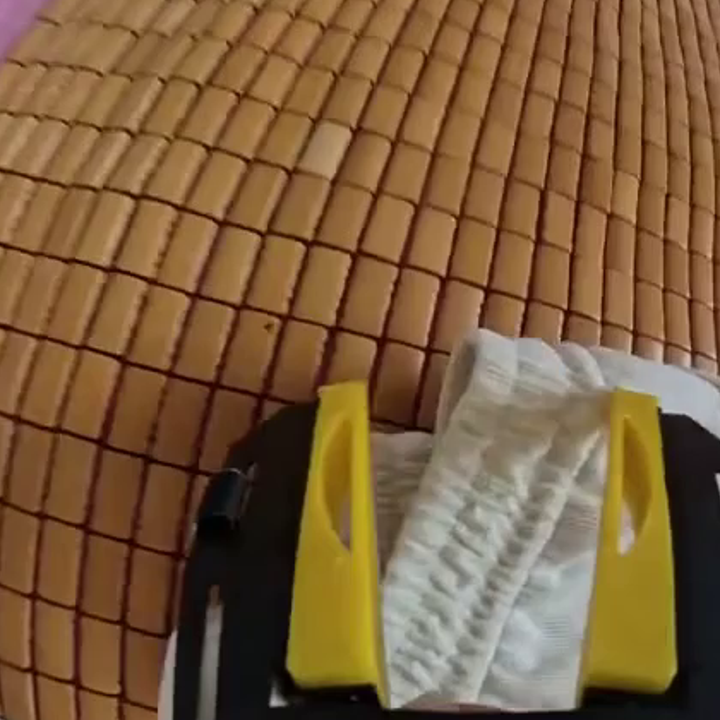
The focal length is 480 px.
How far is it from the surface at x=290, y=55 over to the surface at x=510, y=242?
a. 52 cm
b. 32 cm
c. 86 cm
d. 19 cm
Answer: d.
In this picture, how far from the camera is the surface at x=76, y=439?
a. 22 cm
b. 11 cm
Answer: a.
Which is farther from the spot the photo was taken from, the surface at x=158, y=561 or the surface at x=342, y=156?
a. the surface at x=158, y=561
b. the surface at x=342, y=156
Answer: b.
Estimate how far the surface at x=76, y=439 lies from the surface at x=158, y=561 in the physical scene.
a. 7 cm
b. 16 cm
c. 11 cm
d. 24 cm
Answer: a.
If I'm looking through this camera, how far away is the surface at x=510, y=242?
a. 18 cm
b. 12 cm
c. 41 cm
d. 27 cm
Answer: d.
